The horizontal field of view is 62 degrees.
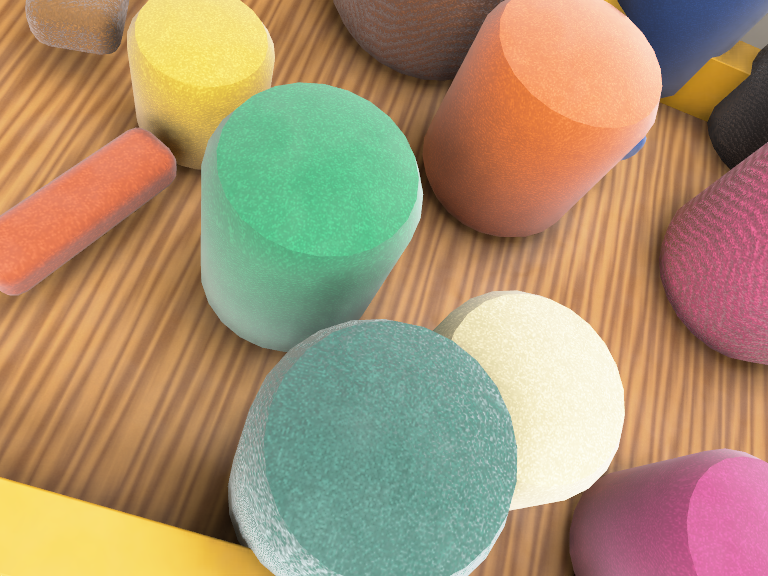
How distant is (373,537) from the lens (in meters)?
0.35

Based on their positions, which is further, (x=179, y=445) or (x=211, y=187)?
(x=179, y=445)

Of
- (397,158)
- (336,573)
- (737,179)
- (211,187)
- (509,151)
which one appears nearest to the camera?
(336,573)

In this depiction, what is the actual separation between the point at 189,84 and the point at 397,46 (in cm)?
30.3

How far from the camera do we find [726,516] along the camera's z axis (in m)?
0.51

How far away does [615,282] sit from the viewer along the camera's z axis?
80.6 cm

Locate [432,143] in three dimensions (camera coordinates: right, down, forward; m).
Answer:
(0.056, -0.168, 0.745)

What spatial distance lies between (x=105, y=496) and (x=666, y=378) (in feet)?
2.04

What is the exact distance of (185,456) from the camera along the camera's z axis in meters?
0.60

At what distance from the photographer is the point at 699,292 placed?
29.62 inches

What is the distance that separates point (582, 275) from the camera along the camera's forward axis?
797 mm

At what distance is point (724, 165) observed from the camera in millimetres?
942

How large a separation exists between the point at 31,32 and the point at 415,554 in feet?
2.33

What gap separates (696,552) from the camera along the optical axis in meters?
0.49

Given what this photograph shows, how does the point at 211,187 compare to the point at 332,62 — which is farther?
the point at 332,62

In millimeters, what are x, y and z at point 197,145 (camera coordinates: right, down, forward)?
(-192, -147, 662)

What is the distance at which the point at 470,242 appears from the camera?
0.77m

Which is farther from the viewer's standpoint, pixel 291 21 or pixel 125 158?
pixel 291 21

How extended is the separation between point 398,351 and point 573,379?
7.36 inches

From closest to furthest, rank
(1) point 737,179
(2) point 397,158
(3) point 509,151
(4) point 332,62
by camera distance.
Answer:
(2) point 397,158 → (3) point 509,151 → (1) point 737,179 → (4) point 332,62

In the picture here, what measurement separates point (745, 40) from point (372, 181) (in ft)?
4.96

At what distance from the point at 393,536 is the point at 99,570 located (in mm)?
242

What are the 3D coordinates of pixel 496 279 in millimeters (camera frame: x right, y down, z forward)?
(133, -10, 762)
